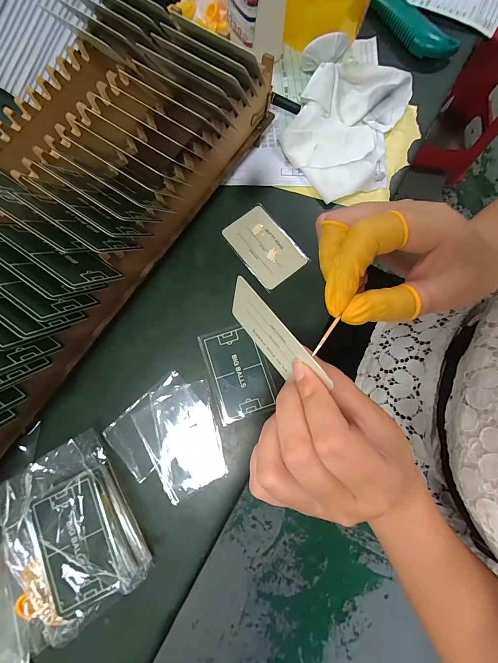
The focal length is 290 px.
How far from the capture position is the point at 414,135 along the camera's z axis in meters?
0.330

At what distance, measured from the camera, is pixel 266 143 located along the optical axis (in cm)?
31.9

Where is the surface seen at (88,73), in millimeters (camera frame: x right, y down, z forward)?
(-160, -257, 255)

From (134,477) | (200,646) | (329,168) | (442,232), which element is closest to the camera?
(442,232)

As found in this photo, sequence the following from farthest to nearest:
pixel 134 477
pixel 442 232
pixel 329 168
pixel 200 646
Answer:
pixel 200 646 → pixel 329 168 → pixel 134 477 → pixel 442 232

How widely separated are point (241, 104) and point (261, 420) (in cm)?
29.5

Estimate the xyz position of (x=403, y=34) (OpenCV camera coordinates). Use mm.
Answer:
(188, -367, 333)

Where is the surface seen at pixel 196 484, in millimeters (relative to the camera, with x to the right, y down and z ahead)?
(-49, 134, 266)

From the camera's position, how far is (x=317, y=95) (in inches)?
12.06

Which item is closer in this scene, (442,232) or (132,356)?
(442,232)

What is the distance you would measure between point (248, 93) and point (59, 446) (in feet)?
1.200

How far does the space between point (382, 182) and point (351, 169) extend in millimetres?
39

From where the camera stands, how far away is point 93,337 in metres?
0.262

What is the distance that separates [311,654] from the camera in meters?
0.928

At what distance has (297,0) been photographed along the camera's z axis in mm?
291

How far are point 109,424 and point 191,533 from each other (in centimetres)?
12.0

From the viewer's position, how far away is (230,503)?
10.67 inches

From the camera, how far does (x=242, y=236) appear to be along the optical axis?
30.3 centimetres

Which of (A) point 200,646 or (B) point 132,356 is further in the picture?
(A) point 200,646

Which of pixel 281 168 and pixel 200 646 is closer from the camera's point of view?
pixel 281 168

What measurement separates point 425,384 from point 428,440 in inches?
2.26

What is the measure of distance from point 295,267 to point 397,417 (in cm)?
20.9

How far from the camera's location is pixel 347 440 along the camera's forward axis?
0.449ft
